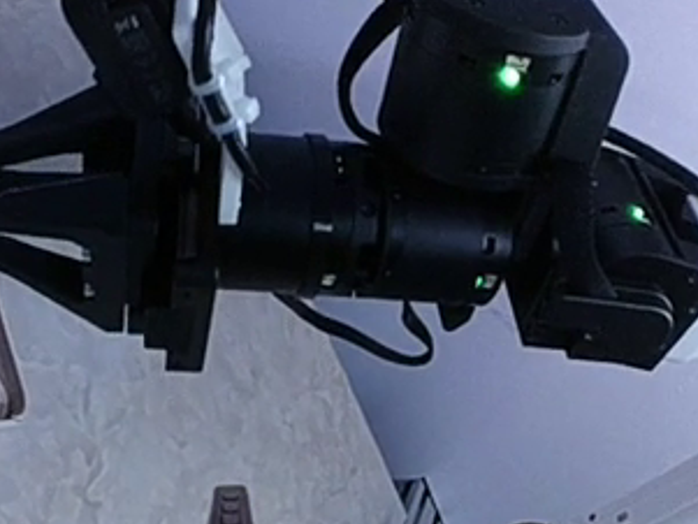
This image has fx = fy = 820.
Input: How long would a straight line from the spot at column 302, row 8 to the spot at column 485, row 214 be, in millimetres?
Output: About 508 millimetres.
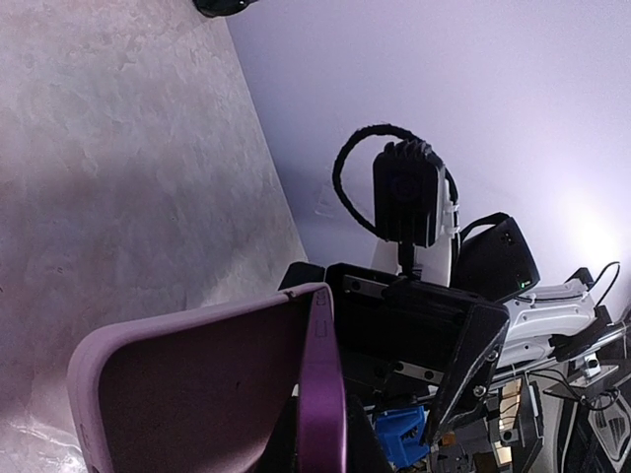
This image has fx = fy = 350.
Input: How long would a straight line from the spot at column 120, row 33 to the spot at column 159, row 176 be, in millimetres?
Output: About 129 millimetres.
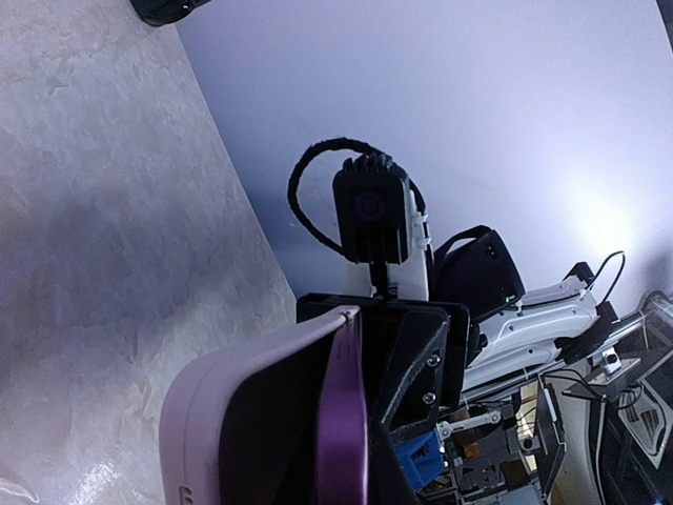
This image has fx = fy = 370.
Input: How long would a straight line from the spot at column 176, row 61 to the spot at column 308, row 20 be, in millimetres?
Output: About 225 millimetres.
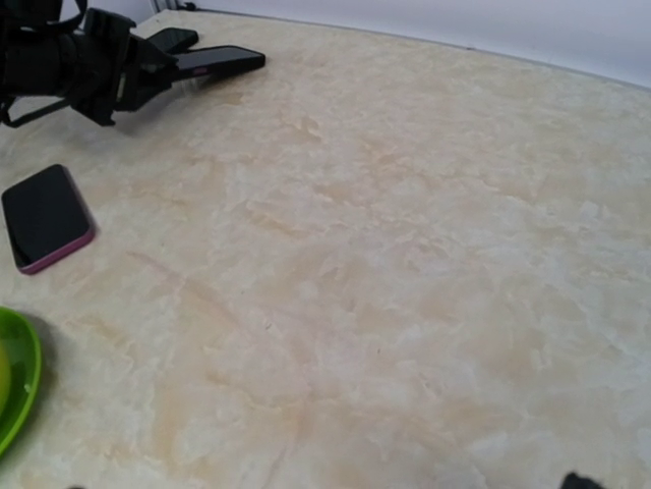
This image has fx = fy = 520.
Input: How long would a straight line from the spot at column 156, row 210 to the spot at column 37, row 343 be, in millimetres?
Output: About 154 millimetres.
